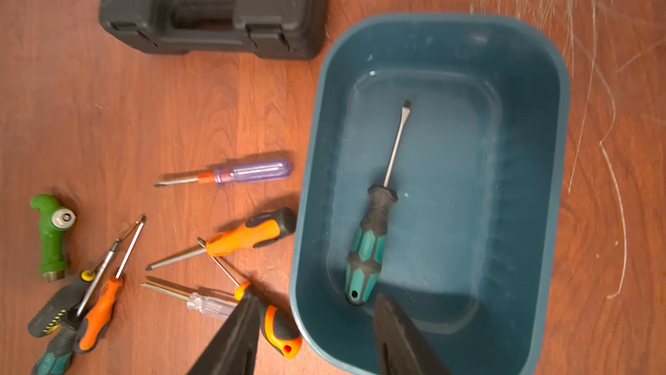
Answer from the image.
Q1. The orange-handled screwdriver located at (94,325): nearer than 500 millimeters to the end effector's fingertips? Reply YES or NO.
A1. YES

Q2. Is the long teal screwdriver located at (366,255) positioned less than 100 millimeters from the arm's fingertips? Reply YES or NO.
A2. NO

Q3. My fingers need to get to the black-and-orange screwdriver located at (281,333). Left or right, up or down, forward or back, by how much each?
A3. 38 millimeters left, 144 millimeters down and 86 millimeters forward in the hand's frame.

